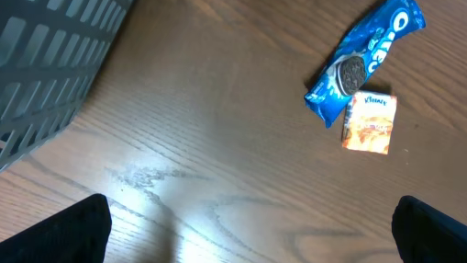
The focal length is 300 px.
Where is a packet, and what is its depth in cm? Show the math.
Pixel: (395, 19)
Opposite edges: (311, 108), (414, 0)
Size in pixels = sqrt((414 - 311)^2 + (108 - 0)^2) = 149 px
Real size: about 17.7 cm
Depth = focal length * real size / size in pixels = 300 * 17.7 / 149 = 35.6 cm
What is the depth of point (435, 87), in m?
0.40
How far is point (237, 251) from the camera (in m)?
0.39
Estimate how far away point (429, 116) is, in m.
0.40
